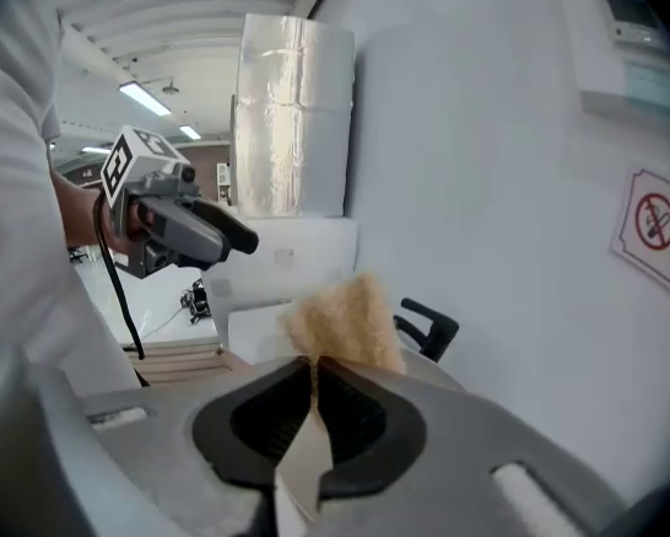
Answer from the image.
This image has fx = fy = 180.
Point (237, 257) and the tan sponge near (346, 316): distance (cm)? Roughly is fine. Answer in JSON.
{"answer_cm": 48}
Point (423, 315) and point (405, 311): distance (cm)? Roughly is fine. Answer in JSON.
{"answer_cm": 18}
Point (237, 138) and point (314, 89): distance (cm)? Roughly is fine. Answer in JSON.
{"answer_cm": 28}
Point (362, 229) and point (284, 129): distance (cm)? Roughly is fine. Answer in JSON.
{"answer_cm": 40}
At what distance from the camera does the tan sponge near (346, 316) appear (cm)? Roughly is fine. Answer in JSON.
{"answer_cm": 11}
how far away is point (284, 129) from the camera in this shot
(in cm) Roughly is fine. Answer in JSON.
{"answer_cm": 46}
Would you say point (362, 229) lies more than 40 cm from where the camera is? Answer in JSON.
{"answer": true}
